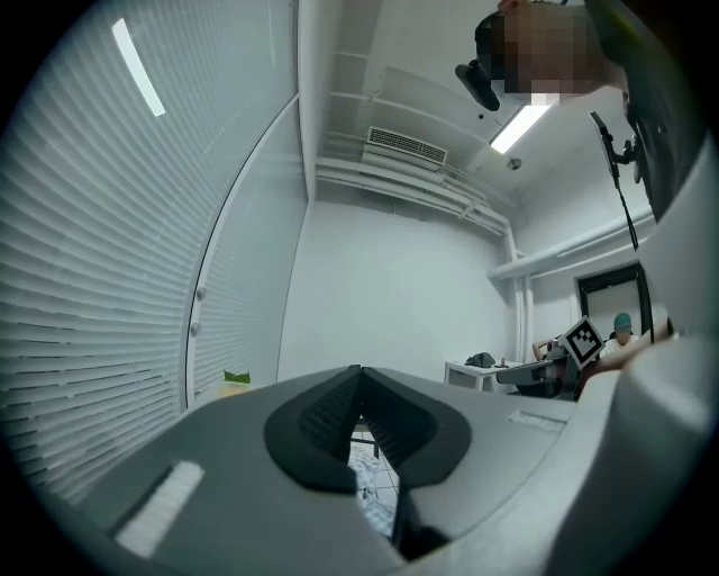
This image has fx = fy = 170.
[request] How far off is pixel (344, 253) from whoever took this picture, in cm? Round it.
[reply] 186 centimetres
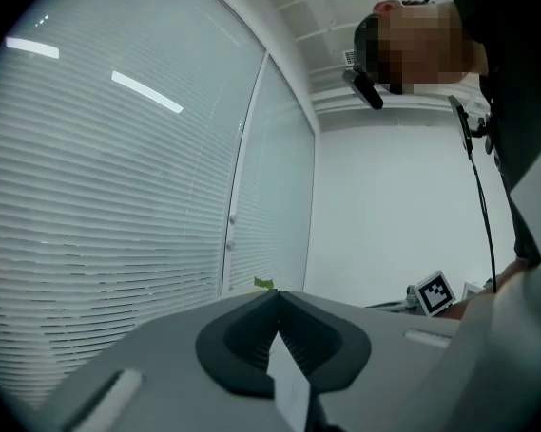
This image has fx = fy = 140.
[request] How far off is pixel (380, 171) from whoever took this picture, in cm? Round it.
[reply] 133 centimetres
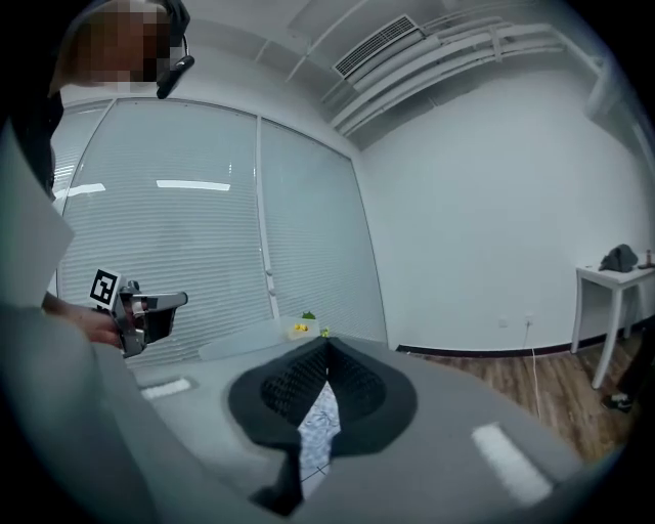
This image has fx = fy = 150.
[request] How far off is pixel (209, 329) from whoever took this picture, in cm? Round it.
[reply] 56 centimetres
